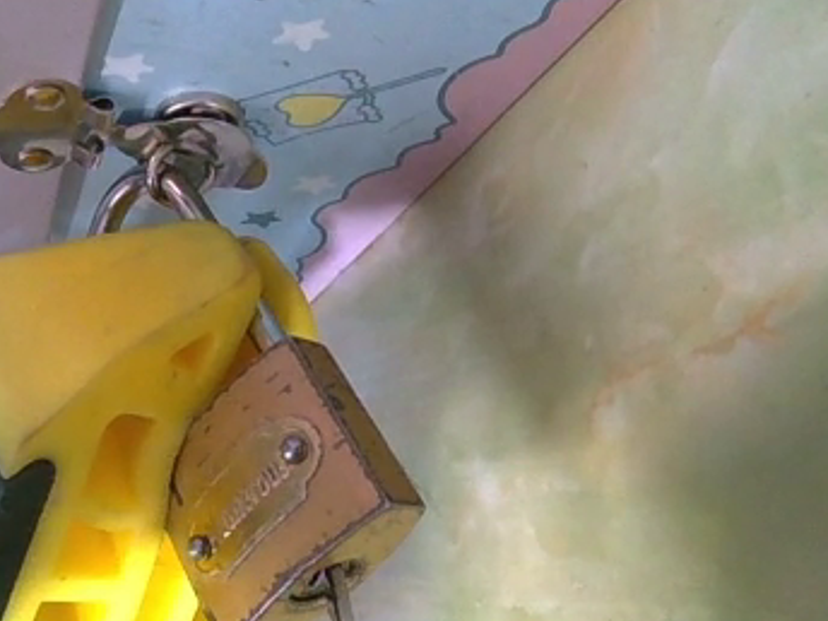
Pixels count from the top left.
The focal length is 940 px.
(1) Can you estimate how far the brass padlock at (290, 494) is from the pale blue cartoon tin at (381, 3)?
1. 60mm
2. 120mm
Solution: 1
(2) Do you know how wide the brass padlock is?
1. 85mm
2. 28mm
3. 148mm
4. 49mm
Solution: 2
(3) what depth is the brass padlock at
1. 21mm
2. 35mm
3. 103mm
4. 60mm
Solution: 3
